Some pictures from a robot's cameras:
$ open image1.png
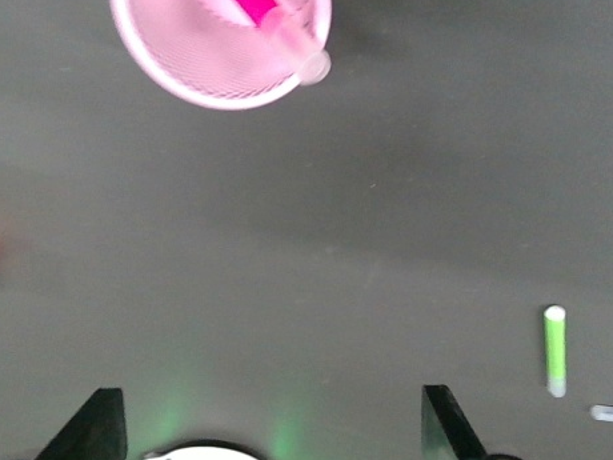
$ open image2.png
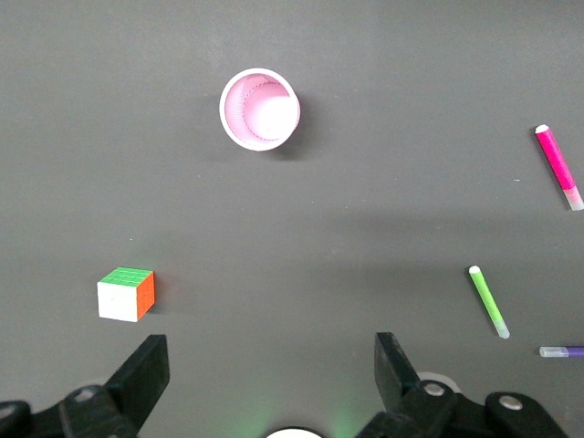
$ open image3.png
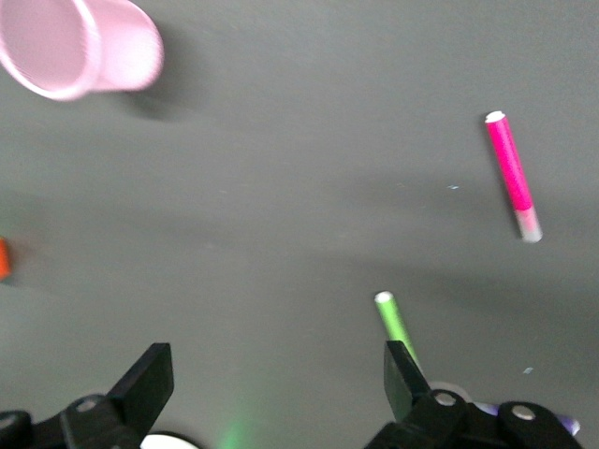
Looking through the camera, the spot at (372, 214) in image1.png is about 0.402 m away.
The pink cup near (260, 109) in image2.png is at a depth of 0.492 m.
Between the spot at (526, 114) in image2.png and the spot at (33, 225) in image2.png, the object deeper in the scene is the spot at (33, 225) in image2.png.
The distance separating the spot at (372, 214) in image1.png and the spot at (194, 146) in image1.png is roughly 0.143 m.
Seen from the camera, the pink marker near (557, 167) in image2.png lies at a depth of 0.475 m.
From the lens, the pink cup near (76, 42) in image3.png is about 0.348 m away.
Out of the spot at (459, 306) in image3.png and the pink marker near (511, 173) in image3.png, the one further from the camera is the spot at (459, 306) in image3.png.
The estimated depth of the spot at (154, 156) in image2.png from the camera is 0.526 m.
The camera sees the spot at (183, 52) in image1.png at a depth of 0.255 m.
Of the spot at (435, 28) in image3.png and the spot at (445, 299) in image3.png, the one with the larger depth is the spot at (445, 299) in image3.png.
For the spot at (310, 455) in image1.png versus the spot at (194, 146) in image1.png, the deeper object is the spot at (310, 455) in image1.png.
